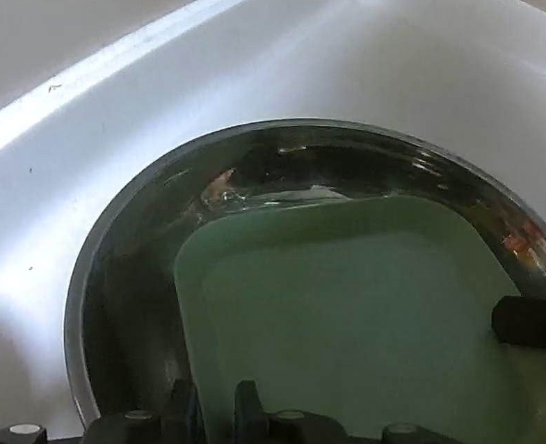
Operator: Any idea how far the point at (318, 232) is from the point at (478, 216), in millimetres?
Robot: 78 mm
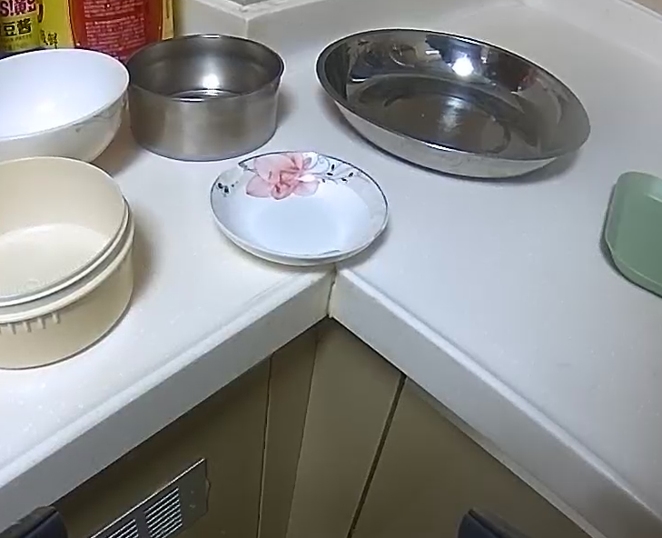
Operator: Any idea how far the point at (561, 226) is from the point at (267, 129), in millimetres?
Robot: 213 mm
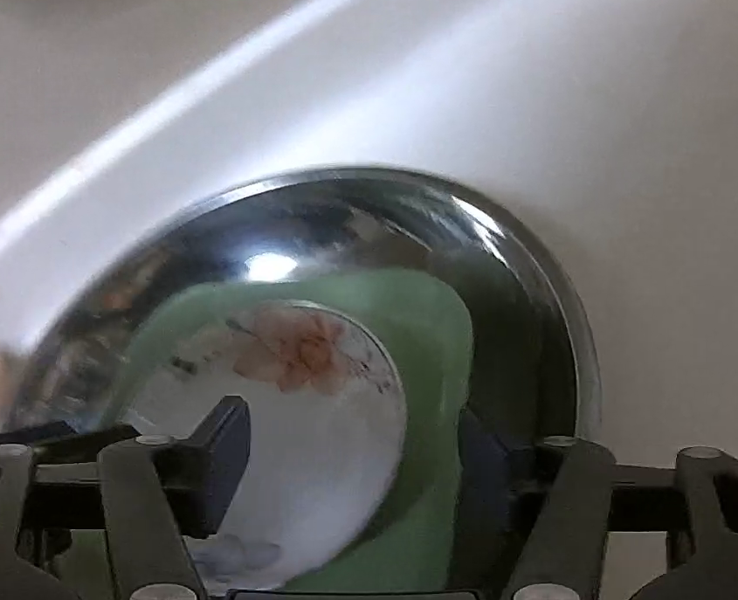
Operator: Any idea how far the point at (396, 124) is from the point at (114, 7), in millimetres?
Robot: 151 mm
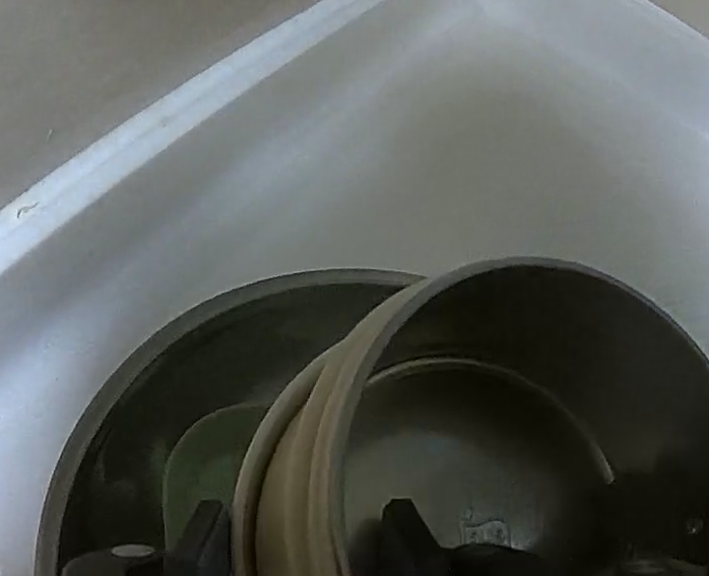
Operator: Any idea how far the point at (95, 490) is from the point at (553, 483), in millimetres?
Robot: 127 mm
